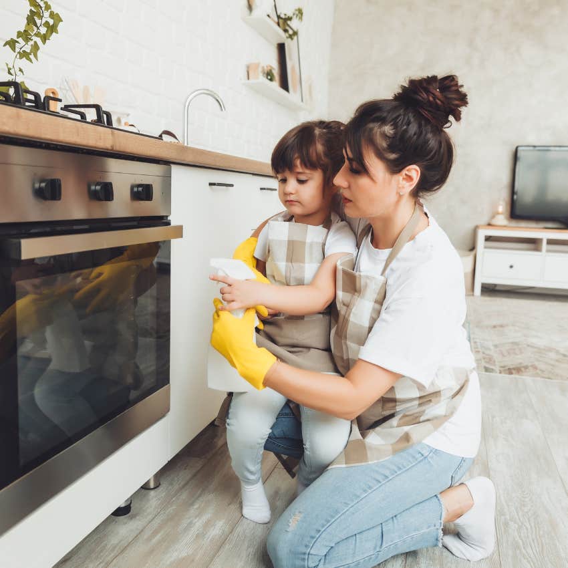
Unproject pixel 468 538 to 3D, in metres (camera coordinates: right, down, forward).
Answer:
(0.43, 0.60, 1.29)

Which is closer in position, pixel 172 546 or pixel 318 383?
pixel 318 383

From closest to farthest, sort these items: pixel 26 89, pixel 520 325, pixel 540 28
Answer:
pixel 26 89 < pixel 520 325 < pixel 540 28

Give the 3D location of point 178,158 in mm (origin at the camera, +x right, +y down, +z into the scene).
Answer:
(-252, -298, 1301)

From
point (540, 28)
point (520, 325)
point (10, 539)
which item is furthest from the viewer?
point (540, 28)

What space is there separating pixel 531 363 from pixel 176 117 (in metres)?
2.11

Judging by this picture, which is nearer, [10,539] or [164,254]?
[10,539]

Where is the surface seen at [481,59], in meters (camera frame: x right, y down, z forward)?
(1.75, -2.00, 4.85)

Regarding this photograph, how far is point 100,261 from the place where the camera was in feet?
3.54

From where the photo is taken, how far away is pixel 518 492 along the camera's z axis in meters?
1.57

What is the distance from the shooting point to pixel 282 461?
4.64 feet

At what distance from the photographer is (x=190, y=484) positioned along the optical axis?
5.05ft

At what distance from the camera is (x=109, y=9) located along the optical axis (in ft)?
6.07

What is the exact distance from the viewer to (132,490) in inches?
51.6

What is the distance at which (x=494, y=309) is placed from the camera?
13.8 feet

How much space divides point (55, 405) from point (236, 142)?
2.28 m

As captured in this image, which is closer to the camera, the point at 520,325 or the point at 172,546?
the point at 172,546

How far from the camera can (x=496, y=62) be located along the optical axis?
15.9 ft

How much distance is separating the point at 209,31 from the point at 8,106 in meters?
2.06

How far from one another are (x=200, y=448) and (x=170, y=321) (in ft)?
1.81

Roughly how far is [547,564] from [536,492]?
1.07ft

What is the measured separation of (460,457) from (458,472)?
47mm

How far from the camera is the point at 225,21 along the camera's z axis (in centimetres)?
278
